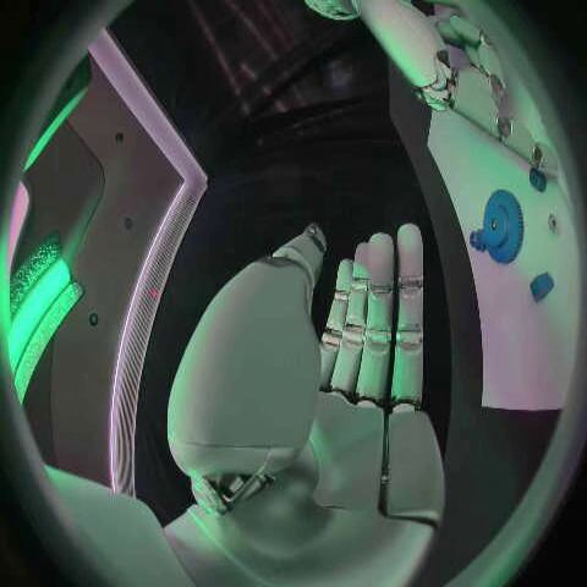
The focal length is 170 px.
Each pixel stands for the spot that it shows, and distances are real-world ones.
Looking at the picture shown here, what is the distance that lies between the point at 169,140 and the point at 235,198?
31.33 inches

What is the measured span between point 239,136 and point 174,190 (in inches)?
27.07

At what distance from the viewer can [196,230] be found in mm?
1160

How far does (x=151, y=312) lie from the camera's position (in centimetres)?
98.0

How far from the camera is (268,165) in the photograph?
1.042 metres

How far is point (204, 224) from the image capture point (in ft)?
3.713

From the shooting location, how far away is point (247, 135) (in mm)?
1180

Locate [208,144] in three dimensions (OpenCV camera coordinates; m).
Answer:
(-0.815, -1.133, 1.185)

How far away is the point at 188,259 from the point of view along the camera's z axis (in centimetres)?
106.9

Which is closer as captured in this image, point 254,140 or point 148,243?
point 148,243

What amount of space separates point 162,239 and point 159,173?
0.442 m

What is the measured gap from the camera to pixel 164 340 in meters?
0.925

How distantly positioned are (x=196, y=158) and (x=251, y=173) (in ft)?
2.181

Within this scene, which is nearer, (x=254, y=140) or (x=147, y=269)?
(x=147, y=269)

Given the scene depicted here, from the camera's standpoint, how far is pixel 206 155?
1.245 m

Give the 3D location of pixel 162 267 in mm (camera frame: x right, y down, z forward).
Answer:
(-1050, -179, 1051)

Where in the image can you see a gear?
(502, 224)
